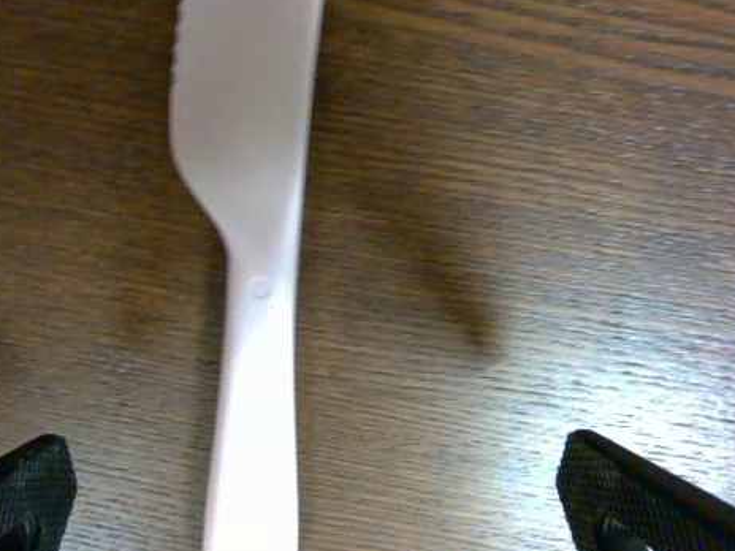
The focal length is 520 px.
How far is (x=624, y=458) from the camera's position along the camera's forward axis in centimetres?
8.3

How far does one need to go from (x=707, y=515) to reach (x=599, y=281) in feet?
0.162

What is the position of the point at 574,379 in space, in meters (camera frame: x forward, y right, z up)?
(0.115, 0.044, -0.023)

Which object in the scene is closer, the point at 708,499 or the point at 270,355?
the point at 708,499

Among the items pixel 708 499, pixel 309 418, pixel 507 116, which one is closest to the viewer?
pixel 708 499

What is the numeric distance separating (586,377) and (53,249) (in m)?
0.113

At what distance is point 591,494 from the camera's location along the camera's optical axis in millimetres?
89

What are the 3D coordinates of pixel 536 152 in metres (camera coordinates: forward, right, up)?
(0.095, 0.030, 0.022)

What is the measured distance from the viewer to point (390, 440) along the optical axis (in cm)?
11.7

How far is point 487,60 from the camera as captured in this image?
89 millimetres

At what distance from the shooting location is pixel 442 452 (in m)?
0.120

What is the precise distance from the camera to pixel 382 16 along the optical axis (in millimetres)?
85

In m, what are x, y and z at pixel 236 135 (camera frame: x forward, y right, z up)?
(0.087, -0.023, 0.024)

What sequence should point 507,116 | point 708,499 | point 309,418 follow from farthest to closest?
point 309,418, point 507,116, point 708,499

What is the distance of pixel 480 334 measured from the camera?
0.357ft

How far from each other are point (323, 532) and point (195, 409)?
1.85 inches

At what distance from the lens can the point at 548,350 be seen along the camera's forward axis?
0.112 meters

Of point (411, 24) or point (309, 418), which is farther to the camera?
point (309, 418)

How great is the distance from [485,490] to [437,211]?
0.071 m

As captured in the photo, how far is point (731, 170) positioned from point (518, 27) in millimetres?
49

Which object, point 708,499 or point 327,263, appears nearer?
point 708,499

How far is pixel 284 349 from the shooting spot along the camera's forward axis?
0.333 feet

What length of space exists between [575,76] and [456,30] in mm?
22
